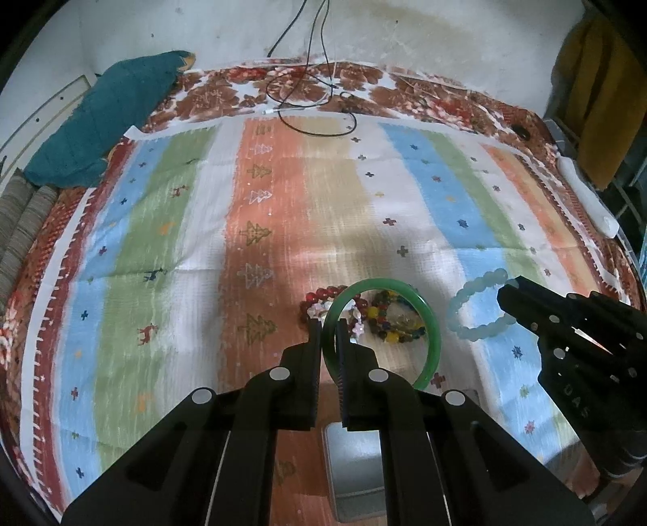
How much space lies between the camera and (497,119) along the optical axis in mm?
673

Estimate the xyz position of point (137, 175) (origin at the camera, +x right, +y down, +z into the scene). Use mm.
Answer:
(-382, -183, 366)

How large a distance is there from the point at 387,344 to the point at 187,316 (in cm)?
22.6

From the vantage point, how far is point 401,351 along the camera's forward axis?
0.256 m

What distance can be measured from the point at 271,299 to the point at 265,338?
4.6cm

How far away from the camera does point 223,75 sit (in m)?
0.581

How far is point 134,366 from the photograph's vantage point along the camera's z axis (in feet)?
0.663

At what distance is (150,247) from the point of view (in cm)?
28.7

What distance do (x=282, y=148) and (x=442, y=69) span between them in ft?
2.636

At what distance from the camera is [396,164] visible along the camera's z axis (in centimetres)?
43.7

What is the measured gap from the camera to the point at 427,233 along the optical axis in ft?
1.142

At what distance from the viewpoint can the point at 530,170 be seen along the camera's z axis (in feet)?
1.903

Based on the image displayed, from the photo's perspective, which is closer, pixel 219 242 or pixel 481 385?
pixel 481 385

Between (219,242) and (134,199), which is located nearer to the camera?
(219,242)

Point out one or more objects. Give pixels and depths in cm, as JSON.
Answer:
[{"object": "red-brown floral bedcover", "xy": [227, 91], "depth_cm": 54.3}]

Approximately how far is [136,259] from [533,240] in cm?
71.4

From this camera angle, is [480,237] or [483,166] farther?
[483,166]

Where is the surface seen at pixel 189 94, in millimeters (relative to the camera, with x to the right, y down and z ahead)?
(-420, -522, 530)
